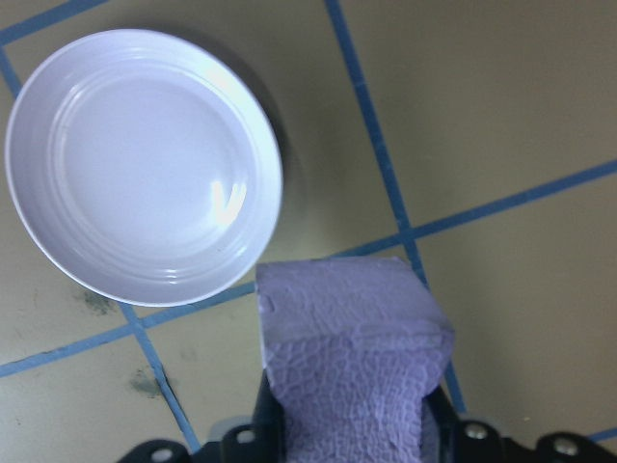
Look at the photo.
- Next: point <89, 68> or point <470, 409>, which is closer to the camera?
= point <89, 68>
- depth of point <4, 236>
Use millimeters. Roughly is fine.
= 359
- What distance is point <597, 313> from the camera at, in millimeters? Roughly is fine.
= 374
- depth from camera for point <351, 397>
Use millimeters. Roughly is fine.
= 128
- Estimate the camera's range to point <551, 198>. Use millimeters. Roughly is fine.
= 348
- What's the range from the camera to point <593, 347>, in millimeters? Roughly is fine.
= 382
